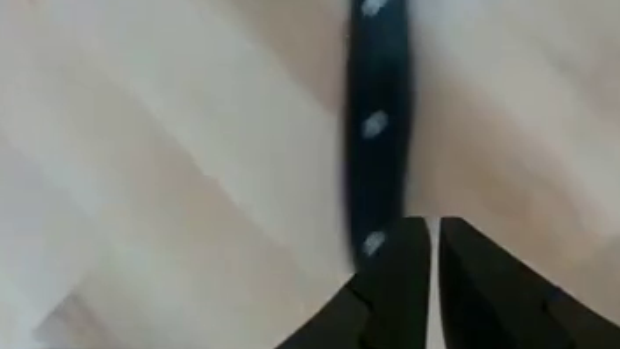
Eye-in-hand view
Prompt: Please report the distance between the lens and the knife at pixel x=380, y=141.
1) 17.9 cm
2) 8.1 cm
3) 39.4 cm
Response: 1

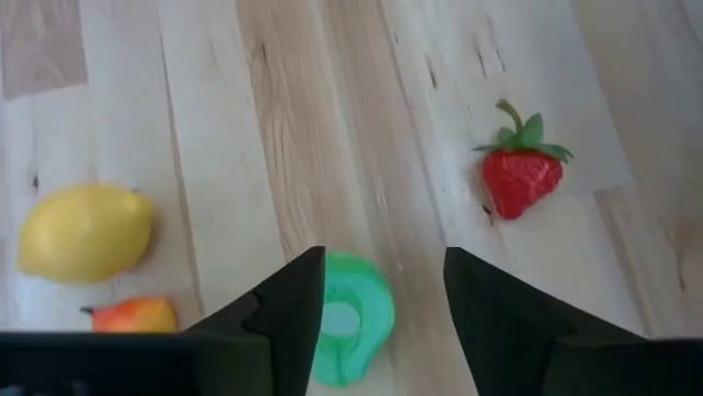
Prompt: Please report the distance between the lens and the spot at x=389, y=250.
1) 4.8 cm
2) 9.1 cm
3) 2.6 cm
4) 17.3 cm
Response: 4

